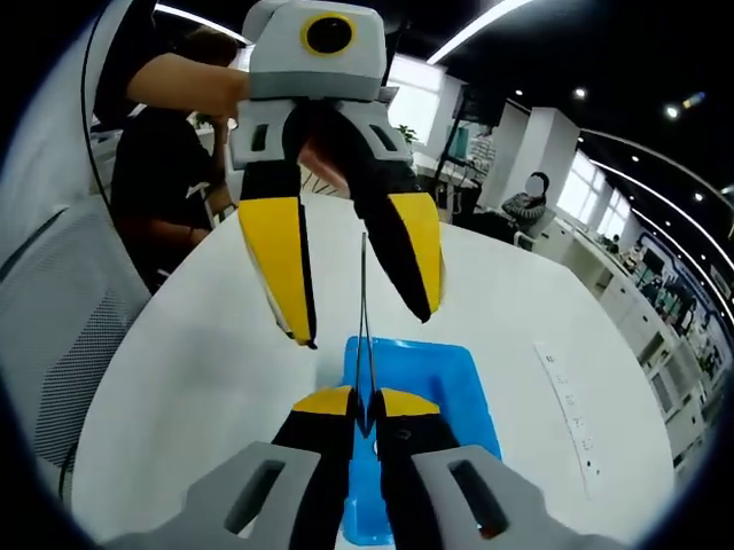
Camera-to-spot at pixel <545, 154> range in millimetres? No need to be exact.
Answer: 2704 millimetres
The spot at pixel <267, 378> is how far from the camera in millimetres? No need to be exact.
Answer: 199 millimetres
please estimate depth for the spot at pixel <349, 347>
In millimetres, please. No need to be exact.
Answer: 194 millimetres
